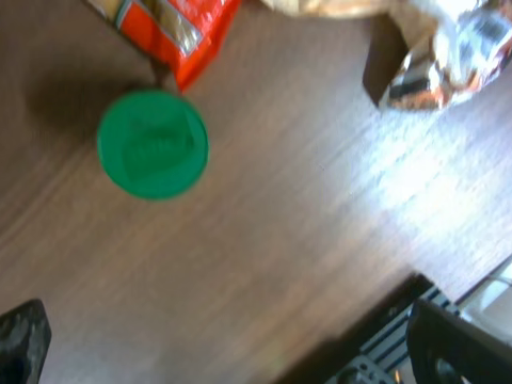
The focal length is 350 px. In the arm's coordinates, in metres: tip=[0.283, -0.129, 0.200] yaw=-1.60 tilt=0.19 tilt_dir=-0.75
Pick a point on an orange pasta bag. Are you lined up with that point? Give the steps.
Orange pasta bag: at (175, 28)
Where the gripper would land: (200, 163)
Gap right in the picture ≈ -0.017 m
Gap up in the picture ≈ 0.101 m
Picture right, in the arm's axes = (cos(yaw), sin(yaw)) = (cos(-1.60), sin(-1.60)) = (-0.029, -1.000)
Picture up, in the arm's axes = (-sin(yaw), cos(yaw)) = (1.000, -0.029)
Move = gap right * picture right + gap up * picture up = -0.017 * (-0.029, -1.000) + 0.101 * (1.000, -0.029) = (0.101, 0.014) m
New position = tip + move = (0.283, -0.129) + (0.101, 0.014) = (0.384, -0.115) m
Distance to move = sqrt(0.101^2 + 0.014^2) = 0.102 m
Lined up (within 0.02 m)? 0.102 >= 0.02, so no
